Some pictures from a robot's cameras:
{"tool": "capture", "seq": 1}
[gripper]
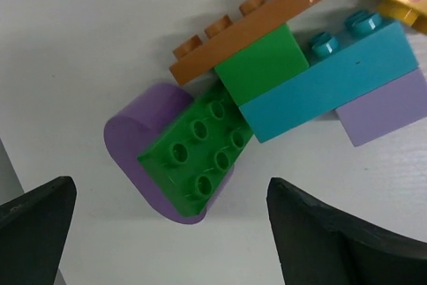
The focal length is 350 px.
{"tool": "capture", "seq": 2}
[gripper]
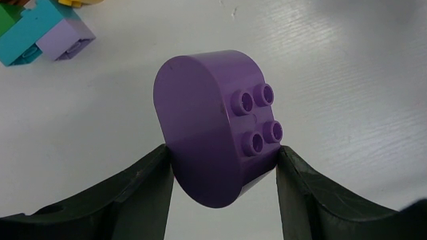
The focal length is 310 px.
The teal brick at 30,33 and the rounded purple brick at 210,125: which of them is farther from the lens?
The teal brick
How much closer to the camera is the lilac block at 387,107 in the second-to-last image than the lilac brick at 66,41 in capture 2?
119 millimeters
